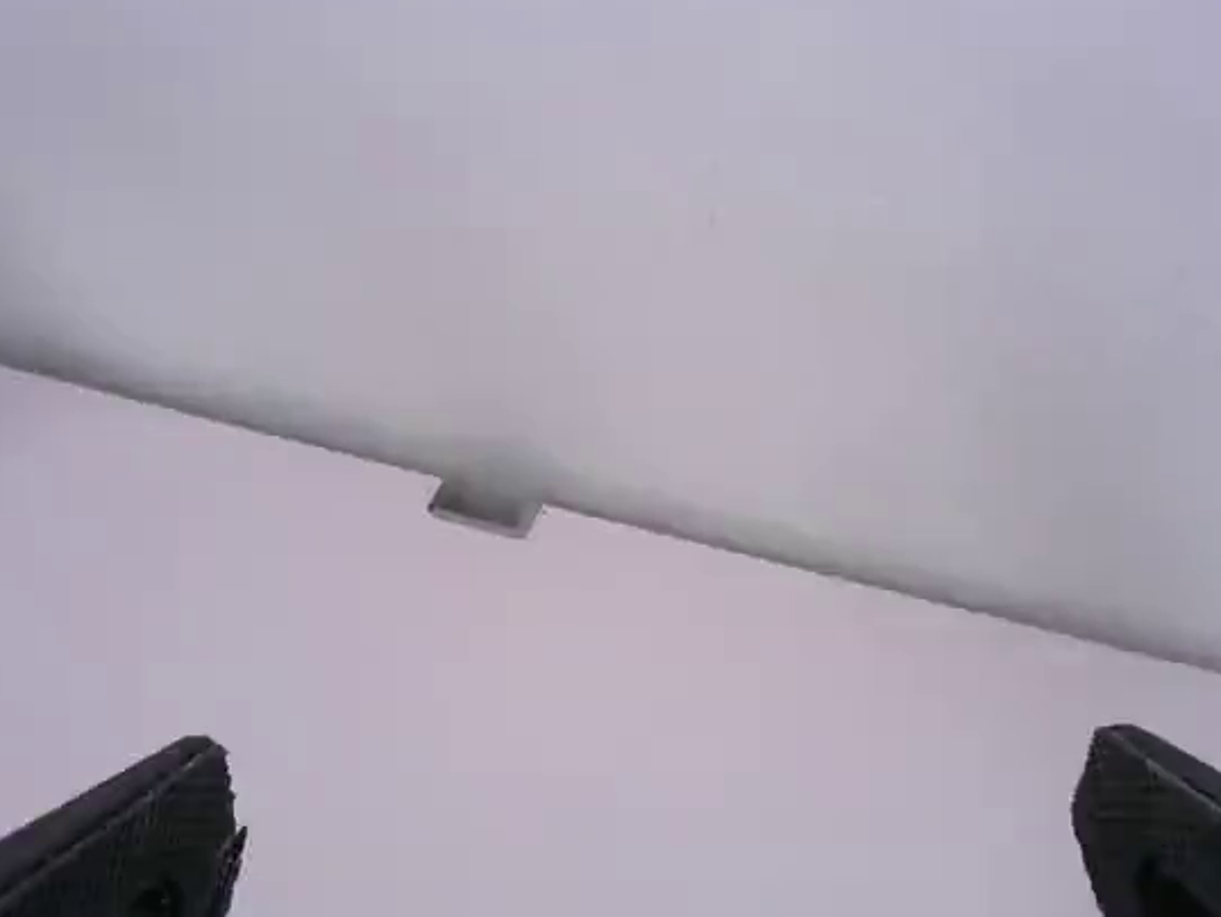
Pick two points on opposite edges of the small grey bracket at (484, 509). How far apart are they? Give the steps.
True size: about 6.6 cm
Edges: (434, 495), (532, 523)
Size in pixels = sqrt((532 - 434)^2 + (523 - 495)^2) = 102 px
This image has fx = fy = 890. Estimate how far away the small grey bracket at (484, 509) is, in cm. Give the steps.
Depth = focal length * true size / size in pixels = 890 * 6.6 / 102 = 57.6 cm
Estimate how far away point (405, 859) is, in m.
0.40
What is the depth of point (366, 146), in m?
0.45
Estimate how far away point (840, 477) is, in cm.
50.1
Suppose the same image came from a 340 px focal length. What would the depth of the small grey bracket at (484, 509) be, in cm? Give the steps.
Depth = focal length * true size / size in pixels = 340 * 6.6 / 102 = 22.0 cm
